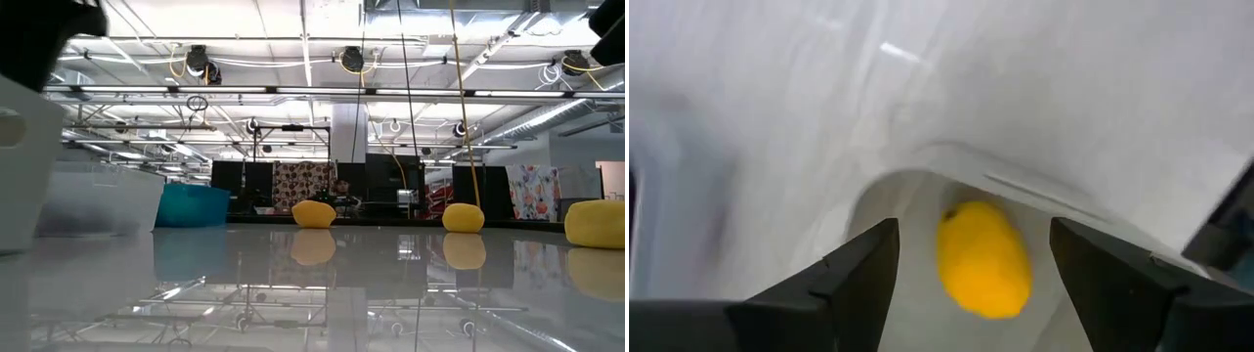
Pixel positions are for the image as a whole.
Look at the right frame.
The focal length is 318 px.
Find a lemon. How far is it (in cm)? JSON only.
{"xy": [982, 259], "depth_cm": 15.4}
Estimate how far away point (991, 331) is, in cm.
22.0
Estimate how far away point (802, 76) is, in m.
0.173
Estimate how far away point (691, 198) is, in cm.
20.0
